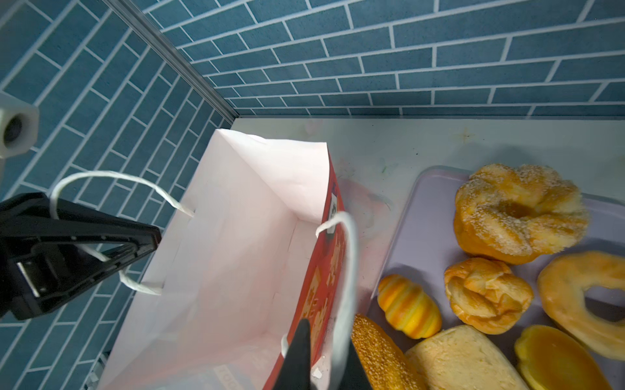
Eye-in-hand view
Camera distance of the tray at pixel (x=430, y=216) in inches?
Roughly 14.8 inches.
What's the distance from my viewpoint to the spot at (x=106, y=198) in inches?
Roughly 21.0 inches.
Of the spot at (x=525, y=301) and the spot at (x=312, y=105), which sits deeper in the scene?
The spot at (x=312, y=105).
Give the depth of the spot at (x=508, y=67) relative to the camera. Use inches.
Roughly 13.0 inches.
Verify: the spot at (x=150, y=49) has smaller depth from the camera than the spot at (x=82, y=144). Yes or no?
No.
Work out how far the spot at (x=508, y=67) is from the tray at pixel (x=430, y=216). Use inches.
Roughly 9.4 inches.
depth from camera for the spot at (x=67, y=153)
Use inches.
Roughly 18.5 inches.
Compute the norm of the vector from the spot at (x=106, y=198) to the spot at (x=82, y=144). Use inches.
Roughly 4.7 inches.
